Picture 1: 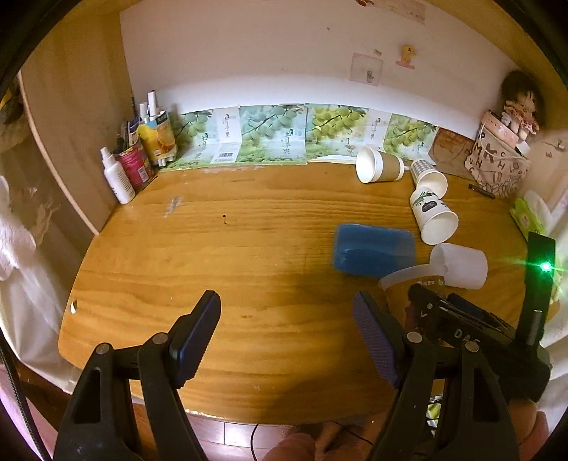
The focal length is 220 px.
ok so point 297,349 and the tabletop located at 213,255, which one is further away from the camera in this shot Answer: The tabletop located at 213,255.
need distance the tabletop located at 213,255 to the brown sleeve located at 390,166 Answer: Around 13.7 in.
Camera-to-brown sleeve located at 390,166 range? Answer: Around 14.3 in.
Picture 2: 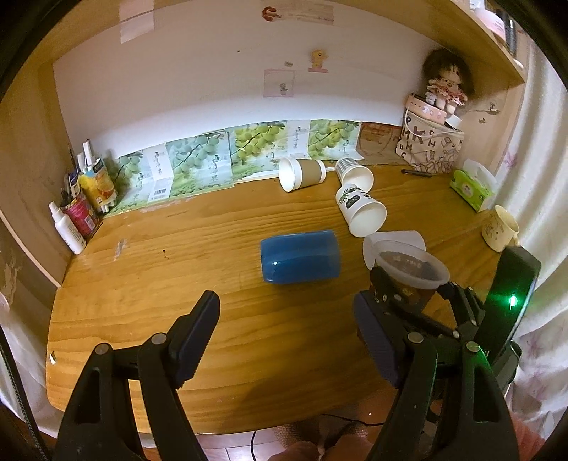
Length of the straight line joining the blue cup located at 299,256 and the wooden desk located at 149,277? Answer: Around 9.5 in.
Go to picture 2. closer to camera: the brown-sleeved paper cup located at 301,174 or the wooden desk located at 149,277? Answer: The wooden desk.
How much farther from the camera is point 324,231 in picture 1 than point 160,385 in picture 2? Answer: 10.9 in.
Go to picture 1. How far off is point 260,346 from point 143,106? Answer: Around 19.6 in.
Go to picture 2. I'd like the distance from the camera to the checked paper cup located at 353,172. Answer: Around 16.0 in.
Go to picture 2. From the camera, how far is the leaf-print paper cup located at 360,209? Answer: Around 12.9 in.
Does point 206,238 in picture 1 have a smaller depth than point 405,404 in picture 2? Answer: Nope.
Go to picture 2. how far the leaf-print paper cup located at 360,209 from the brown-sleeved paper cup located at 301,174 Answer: Around 5.6 in.
